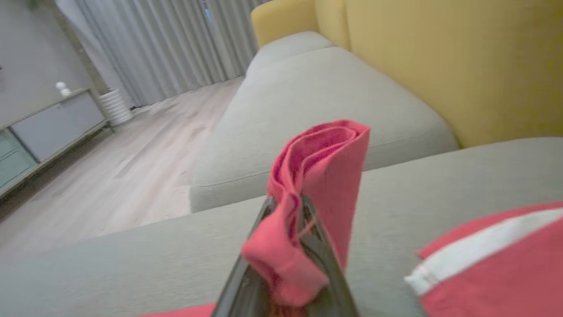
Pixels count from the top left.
Query: At what distance from the camera does point (62, 207) appear? Tell me briefly.
Result: Maybe 4.8 feet.
Query: Between point (360, 274) and point (473, 263), which is nearer the lens? Answer in a sentence.
Result: The nearer one is point (473, 263).
Query: point (150, 92) or point (129, 185) nearer to camera
Tell me briefly.
Result: Point (129, 185), I think.
Query: How far does point (165, 0) lie from the point of view of this shot? Tell me briefly.
Result: 10.3 feet, roughly.
Query: How far is point (410, 140) from where the picture was taken? Tell me briefly.
Result: Depth: 1.5 feet.
Query: How far does point (473, 263) sit from point (129, 185)? Answer in a sentence.
Result: It comes to 5.4 feet.
